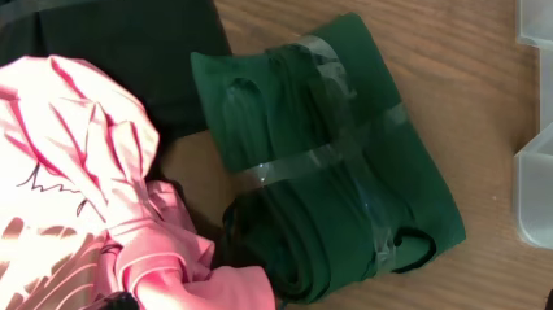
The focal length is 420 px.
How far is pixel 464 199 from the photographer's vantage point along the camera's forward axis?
28.9 centimetres

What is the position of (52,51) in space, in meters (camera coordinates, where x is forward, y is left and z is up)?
(0.270, 0.132, 0.062)

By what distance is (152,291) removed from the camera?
21.2cm

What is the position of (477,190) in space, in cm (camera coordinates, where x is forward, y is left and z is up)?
(29.1, -14.6, -2.6)

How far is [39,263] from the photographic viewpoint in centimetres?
23.5

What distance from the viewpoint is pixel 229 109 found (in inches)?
10.05

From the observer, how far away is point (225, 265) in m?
0.255

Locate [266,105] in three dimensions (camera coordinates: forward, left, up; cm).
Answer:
(24.7, 0.5, 2.8)

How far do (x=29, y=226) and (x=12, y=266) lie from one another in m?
0.021

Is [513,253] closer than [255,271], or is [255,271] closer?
[255,271]

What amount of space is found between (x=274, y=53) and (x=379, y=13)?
0.123 meters

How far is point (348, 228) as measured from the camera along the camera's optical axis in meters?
0.234

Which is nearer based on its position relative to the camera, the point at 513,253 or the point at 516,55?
the point at 513,253

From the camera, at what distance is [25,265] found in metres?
0.235

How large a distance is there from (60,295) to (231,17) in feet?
0.722

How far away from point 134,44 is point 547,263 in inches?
12.45

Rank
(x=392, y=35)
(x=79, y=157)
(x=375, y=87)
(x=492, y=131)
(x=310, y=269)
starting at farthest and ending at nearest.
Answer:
1. (x=392, y=35)
2. (x=492, y=131)
3. (x=375, y=87)
4. (x=79, y=157)
5. (x=310, y=269)

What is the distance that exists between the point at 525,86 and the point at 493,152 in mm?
69

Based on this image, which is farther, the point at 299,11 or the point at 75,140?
the point at 299,11

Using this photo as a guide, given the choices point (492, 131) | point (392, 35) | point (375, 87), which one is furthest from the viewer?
point (392, 35)

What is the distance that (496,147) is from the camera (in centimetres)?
30.2

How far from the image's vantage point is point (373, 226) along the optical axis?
9.37 inches
